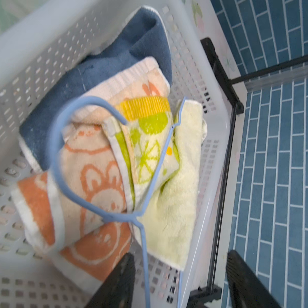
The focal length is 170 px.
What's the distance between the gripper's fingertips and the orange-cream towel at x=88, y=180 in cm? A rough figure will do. 10 cm
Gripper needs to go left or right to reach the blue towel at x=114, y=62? Left
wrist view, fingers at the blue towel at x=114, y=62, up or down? Up
